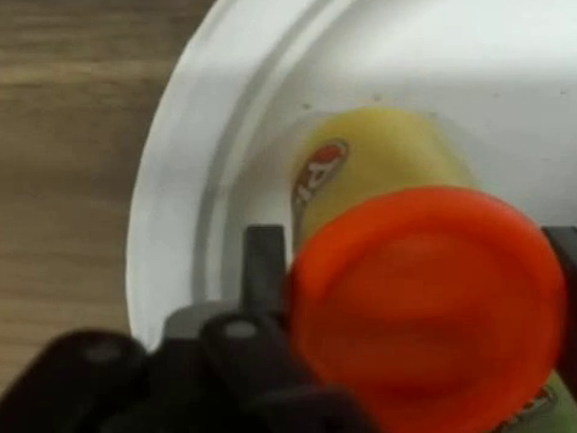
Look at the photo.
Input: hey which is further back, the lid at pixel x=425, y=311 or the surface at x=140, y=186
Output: surface at x=140, y=186
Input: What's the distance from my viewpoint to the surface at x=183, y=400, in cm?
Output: 11.8
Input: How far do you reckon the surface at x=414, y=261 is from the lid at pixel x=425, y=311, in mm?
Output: 9
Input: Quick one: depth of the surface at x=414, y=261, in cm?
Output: 14.8
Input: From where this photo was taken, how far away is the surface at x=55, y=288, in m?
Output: 0.224
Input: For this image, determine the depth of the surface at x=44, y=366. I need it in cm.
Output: 11.4
